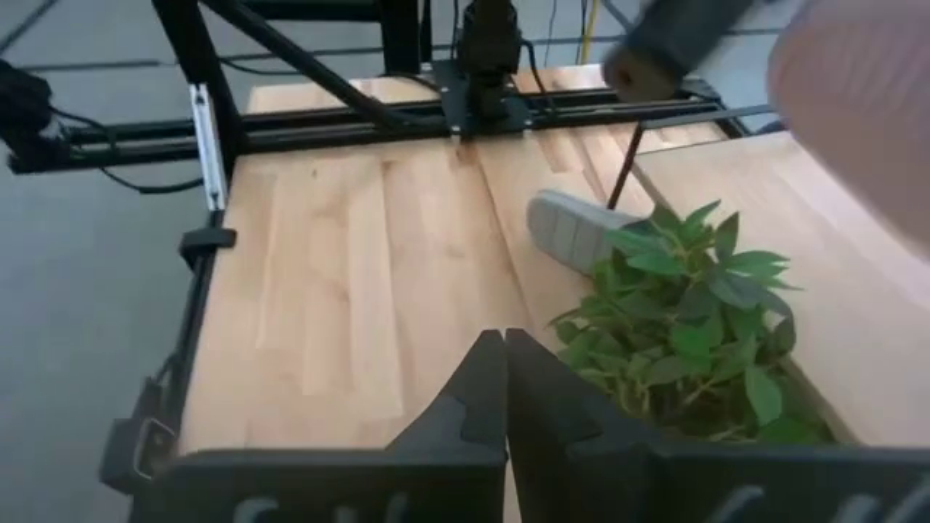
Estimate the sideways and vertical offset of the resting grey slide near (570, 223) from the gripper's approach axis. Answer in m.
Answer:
0.103 meters right, 0.075 meters down
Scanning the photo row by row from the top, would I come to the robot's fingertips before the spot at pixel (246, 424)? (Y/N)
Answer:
Y
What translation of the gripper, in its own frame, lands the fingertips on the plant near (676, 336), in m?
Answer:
0.122 meters right, 0.087 meters down, 0.160 meters forward
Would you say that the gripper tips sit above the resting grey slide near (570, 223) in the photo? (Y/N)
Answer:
N
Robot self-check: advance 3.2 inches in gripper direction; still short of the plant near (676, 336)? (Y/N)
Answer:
Y
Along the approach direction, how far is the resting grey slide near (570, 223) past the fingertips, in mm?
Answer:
377 millimeters
